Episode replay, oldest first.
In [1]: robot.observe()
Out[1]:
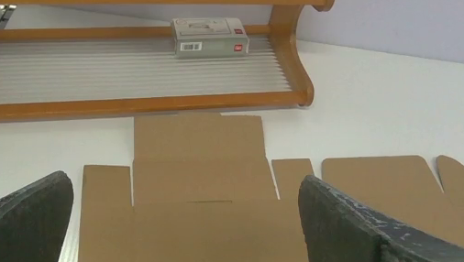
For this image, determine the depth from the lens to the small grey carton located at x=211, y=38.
23.4 inches.
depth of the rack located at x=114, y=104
20.1 inches.
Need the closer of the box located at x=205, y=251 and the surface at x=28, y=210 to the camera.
The surface at x=28, y=210.
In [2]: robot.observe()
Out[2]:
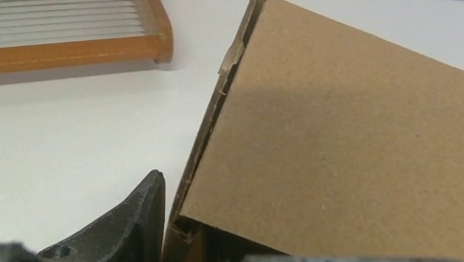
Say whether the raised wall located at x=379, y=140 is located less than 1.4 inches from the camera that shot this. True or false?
False.
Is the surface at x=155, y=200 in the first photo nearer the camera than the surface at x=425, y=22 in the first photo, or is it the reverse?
The surface at x=155, y=200 in the first photo.
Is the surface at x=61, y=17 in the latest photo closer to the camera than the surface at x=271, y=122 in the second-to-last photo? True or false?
True.
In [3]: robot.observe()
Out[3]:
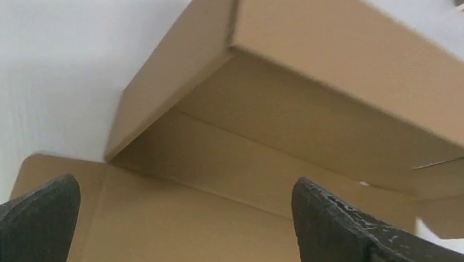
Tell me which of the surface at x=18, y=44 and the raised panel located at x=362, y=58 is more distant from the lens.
The surface at x=18, y=44.
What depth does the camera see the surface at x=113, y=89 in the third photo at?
11.9 inches.
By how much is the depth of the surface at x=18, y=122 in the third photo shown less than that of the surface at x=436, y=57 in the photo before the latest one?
7.5 inches.
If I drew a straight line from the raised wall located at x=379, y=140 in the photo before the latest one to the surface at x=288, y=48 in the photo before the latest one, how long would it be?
1.0 inches.
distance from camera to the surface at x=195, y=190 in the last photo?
12.5 inches.
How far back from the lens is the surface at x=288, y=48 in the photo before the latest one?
3.3 inches.
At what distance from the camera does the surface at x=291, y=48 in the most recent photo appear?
6.3 inches.
